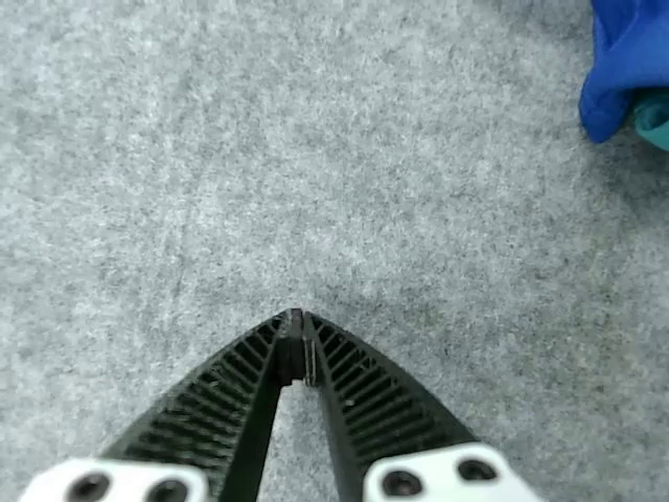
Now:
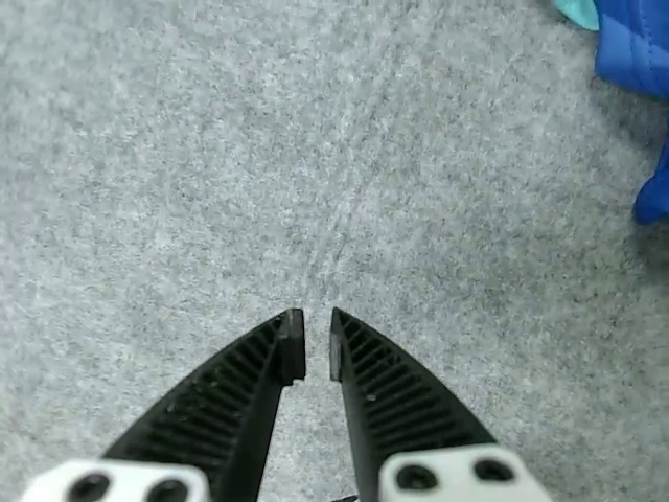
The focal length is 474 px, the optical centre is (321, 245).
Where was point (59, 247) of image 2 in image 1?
out of view
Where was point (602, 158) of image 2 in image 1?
[514, 66]
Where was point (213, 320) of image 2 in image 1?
[17, 430]
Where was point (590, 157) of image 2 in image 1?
[497, 70]
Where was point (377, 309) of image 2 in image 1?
hidden
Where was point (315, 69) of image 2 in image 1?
[99, 43]
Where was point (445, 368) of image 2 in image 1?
hidden
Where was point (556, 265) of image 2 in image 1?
[494, 230]
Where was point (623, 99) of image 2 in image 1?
out of view
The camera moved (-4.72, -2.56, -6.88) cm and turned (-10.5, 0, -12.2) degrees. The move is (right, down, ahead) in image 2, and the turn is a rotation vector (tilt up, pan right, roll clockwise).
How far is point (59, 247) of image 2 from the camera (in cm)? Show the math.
Same point in image 1: out of view, so can't triangulate
Depth ≈ 21.8 cm
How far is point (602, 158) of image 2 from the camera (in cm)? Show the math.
Same point in image 1: (514, 66)
Lens distortion: small
Without the rotation = (514, 66) rotated by (10.5, 0, 12.2) degrees = (576, 10)
Disparity in y = 10 − 158 = -148 px
Pixels from centre = 10 − 245 = -235 px
Depth = (focal length × move down − pixels from centre × move ahead) ÷ disparity = (474 × (-2.56) − (-235) × (-6.88)) ÷ (-148) = (-1213.44 − 1616.8) ÷ (-148) = -2830.24 ÷ (-148) = 19.1 cm
